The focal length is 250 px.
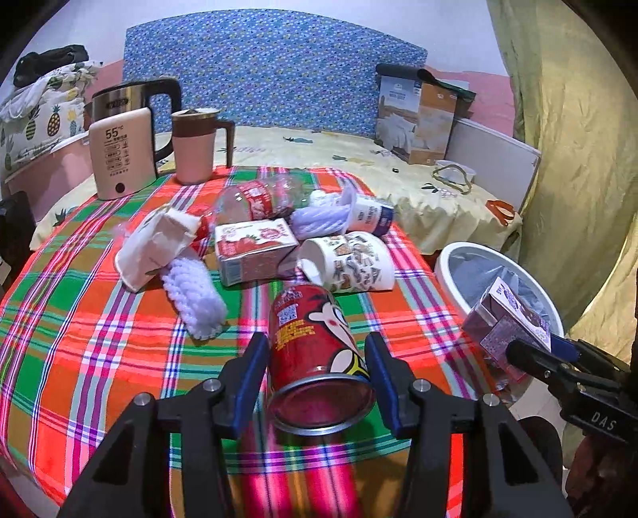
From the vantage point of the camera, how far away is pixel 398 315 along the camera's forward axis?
214mm

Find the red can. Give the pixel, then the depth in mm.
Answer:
(315, 351), 105 mm

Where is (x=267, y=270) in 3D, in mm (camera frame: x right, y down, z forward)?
(-42, -4, 215)

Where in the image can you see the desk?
[79,351]

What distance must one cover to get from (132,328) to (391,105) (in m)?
1.534

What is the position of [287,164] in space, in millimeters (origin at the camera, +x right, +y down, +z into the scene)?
(-94, -370, 767)

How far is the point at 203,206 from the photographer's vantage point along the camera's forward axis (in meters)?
0.316

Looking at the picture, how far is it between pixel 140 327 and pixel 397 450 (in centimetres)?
20.8

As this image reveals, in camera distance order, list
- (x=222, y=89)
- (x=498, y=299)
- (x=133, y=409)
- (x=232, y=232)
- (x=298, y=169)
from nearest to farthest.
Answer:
(x=133, y=409) → (x=498, y=299) → (x=232, y=232) → (x=298, y=169) → (x=222, y=89)

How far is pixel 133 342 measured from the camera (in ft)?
0.485

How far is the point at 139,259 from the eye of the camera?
17.0 cm

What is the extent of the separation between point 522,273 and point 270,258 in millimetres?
413

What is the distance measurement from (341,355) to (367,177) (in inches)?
29.28

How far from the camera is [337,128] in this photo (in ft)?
4.452

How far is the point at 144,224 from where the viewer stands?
0.546 feet

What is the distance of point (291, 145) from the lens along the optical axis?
1.030 metres

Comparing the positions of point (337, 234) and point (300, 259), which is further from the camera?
point (337, 234)

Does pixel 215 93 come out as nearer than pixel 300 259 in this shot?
No

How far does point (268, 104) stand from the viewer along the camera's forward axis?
45.70 inches
